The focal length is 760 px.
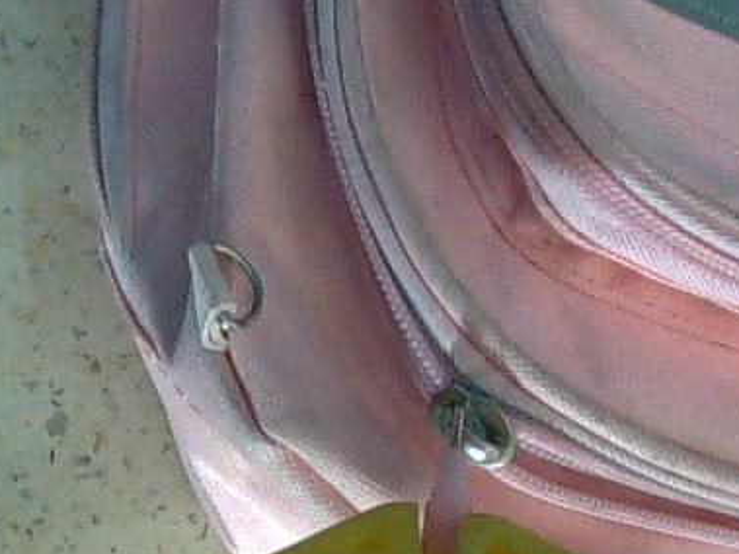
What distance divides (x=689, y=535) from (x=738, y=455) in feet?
0.058

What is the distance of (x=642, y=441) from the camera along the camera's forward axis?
125 millimetres

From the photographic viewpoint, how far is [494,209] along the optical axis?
0.416 ft

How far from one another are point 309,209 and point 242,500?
0.058 metres

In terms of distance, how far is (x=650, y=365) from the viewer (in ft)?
0.432

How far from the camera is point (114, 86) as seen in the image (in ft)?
0.468

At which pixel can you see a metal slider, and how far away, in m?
(476, 428), 0.114 m

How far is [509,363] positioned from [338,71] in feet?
0.174

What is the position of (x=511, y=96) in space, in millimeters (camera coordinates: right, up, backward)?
(23, 29, -119)

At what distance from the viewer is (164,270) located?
13.9cm

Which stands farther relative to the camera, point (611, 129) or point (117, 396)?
point (117, 396)

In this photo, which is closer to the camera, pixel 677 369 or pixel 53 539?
pixel 677 369

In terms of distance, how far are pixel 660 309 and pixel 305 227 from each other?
6.5 cm

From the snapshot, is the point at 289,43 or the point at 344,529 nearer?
the point at 344,529

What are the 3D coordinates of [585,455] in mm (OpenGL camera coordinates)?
(37, -30, -126)

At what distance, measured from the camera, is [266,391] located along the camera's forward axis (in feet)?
0.405

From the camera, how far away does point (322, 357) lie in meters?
0.127

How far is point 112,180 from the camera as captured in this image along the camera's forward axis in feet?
0.462
